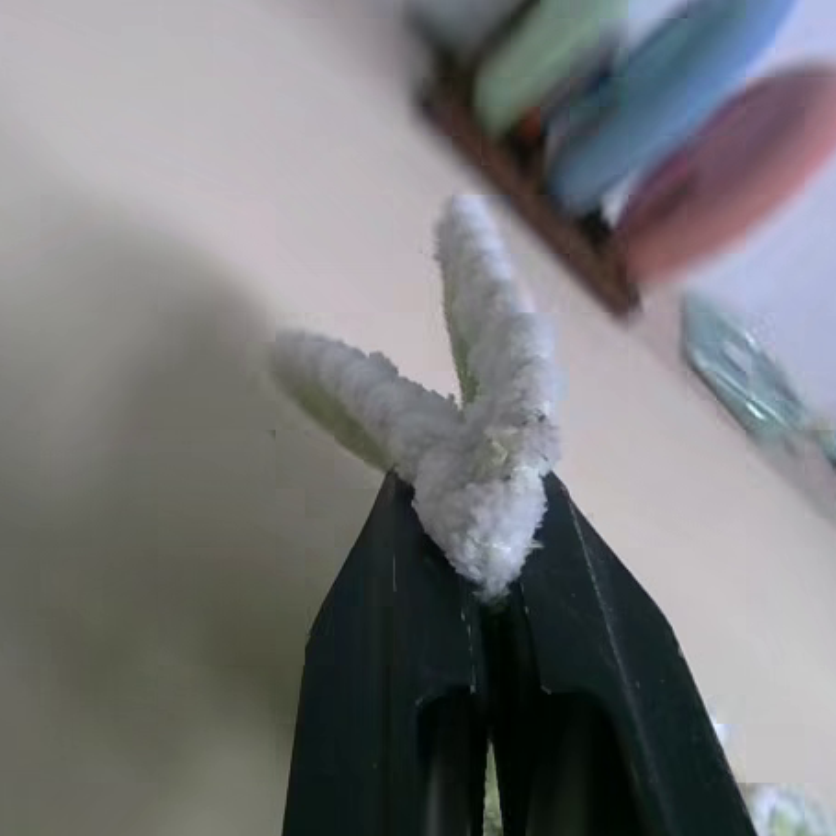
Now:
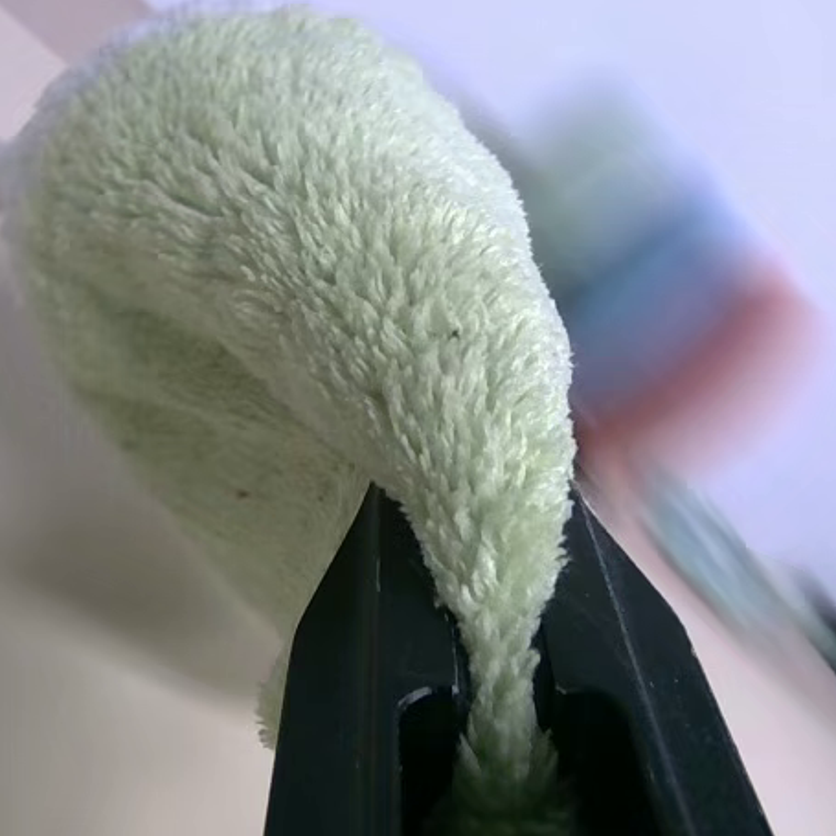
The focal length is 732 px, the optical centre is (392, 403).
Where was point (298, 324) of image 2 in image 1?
moved
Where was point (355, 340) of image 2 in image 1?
moved
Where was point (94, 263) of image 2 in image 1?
moved
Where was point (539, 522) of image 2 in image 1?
moved
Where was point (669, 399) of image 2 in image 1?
[699, 181]
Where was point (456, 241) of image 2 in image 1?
moved
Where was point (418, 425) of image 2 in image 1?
moved
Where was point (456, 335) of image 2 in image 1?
moved
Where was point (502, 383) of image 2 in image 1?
moved
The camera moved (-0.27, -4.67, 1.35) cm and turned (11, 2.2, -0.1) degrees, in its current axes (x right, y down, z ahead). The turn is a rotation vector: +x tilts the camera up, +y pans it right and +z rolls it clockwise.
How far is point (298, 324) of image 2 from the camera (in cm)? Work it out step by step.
Match in image 1: it moved, so can't triangulate
Depth by eye: about 7.1 cm
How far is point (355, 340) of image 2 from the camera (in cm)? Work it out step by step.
Match in image 1: it moved, so can't triangulate
Depth by eye: about 6.8 cm
